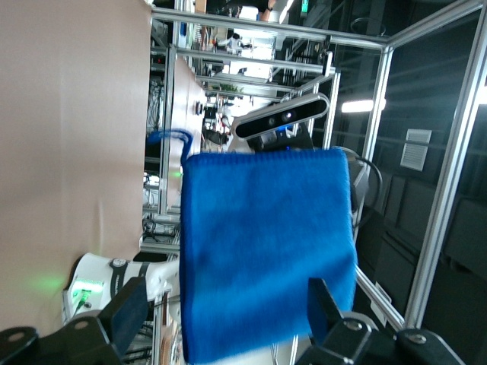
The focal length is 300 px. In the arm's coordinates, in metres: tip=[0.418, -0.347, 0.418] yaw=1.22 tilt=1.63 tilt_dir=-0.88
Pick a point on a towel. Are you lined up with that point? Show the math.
Towel: at (266, 251)
Spot straight below the gripper: left of the image
Error right in the image ≈ 0.002 m
Error up in the image ≈ -0.034 m
Image right, in the arm's axes = (cos(yaw), sin(yaw)) = (cos(1.22), sin(1.22)) = (0.344, 0.939)
Image up, in the arm's axes = (-sin(yaw), cos(yaw)) = (-0.939, 0.344)
Move = error right × image right + error up × image up = 0.002 × (0.344, 0.939) + (-0.034) × (-0.939, 0.344) = (0.033, -0.010) m
New position = tip + move = (0.418, -0.347) + (0.033, -0.010) = (0.451, -0.357) m
Length of the move = √(0.033² + (-0.010)²) = 0.034 m
Lined up (within 0.02 m)? 0.034 ≥ 0.02, so no
